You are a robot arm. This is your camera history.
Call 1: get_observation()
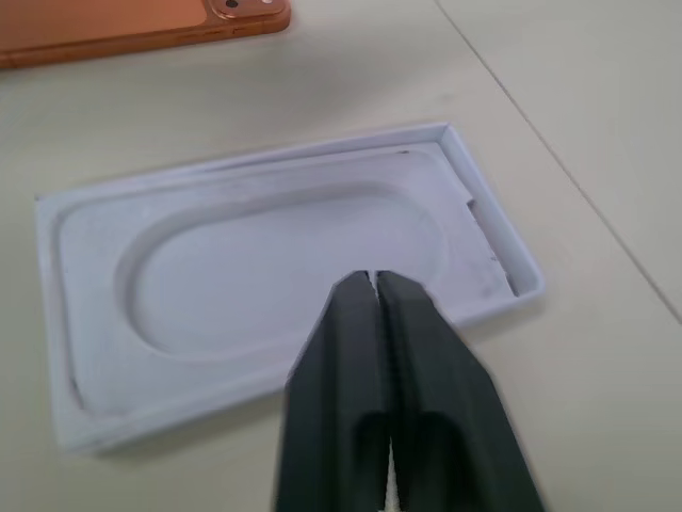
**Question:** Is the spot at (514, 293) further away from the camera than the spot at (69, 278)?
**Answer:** Yep.

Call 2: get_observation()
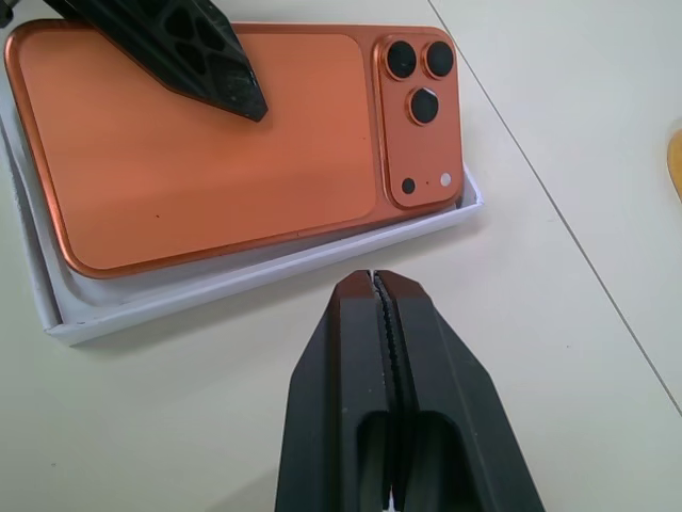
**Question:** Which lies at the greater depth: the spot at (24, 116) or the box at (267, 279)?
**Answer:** The box at (267, 279).

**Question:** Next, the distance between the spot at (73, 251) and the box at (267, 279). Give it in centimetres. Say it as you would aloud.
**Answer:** Seven centimetres.

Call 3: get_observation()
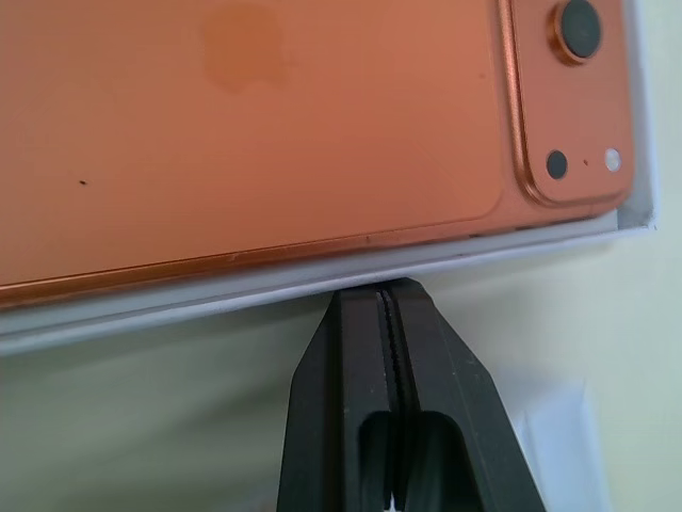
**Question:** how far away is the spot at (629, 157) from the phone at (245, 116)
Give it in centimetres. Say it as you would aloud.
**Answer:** Ten centimetres.

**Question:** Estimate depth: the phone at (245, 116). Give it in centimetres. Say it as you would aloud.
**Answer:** Eight centimetres.

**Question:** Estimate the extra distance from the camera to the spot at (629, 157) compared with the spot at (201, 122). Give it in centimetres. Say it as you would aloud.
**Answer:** Four centimetres.

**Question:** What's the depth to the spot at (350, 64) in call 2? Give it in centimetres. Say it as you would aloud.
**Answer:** Sixteen centimetres.

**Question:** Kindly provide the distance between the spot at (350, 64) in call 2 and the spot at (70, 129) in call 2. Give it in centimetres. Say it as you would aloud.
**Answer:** Ten centimetres.

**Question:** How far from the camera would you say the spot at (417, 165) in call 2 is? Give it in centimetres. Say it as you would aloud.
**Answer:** Eighteen centimetres.

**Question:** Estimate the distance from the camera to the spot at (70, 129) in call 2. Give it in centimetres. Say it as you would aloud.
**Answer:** Twelve centimetres.

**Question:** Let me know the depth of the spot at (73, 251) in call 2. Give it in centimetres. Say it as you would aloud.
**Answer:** Thirteen centimetres.

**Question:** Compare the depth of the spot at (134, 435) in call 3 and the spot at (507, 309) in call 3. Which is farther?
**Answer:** The spot at (507, 309) in call 3.

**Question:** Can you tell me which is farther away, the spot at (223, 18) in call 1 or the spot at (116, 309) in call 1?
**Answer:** The spot at (223, 18) in call 1.

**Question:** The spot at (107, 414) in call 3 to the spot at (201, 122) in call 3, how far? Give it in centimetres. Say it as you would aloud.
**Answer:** Six centimetres.

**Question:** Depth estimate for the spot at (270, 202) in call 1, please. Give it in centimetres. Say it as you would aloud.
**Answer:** Sixteen centimetres.

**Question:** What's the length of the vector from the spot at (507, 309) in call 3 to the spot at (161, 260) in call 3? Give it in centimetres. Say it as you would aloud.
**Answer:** Ten centimetres.

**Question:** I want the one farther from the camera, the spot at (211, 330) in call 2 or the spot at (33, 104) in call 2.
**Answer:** The spot at (211, 330) in call 2.

